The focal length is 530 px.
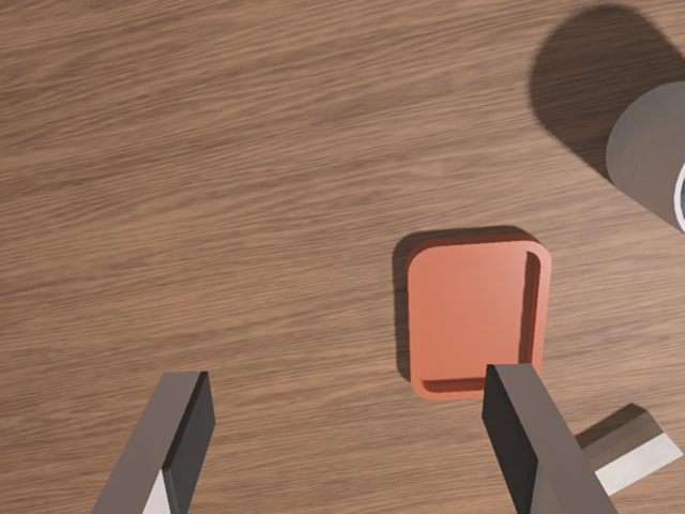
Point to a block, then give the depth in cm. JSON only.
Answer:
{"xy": [630, 452], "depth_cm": 44.1}

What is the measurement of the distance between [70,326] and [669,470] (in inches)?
21.41

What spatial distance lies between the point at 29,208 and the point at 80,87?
0.329 ft

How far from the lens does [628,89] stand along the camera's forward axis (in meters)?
0.34

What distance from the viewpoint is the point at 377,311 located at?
41.4 cm

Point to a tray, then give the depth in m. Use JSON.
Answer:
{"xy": [474, 310], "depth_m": 0.410}

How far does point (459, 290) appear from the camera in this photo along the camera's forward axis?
1.320ft

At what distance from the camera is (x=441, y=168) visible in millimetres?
364

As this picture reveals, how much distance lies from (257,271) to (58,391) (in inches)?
8.39

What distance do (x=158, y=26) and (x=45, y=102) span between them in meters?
0.09

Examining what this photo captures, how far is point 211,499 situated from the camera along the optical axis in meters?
0.51

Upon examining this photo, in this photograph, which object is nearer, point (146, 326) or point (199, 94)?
point (199, 94)

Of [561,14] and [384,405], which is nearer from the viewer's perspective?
[561,14]

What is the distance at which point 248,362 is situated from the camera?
0.44 metres

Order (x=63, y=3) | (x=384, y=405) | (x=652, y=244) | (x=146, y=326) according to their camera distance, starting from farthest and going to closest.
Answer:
(x=384, y=405)
(x=146, y=326)
(x=652, y=244)
(x=63, y=3)

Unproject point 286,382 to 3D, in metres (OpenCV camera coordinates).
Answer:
(-0.048, 0.106, 0.445)

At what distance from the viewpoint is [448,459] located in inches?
18.97

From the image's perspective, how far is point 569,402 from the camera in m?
0.45

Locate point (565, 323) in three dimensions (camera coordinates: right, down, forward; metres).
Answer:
(0.178, 0.053, 0.418)
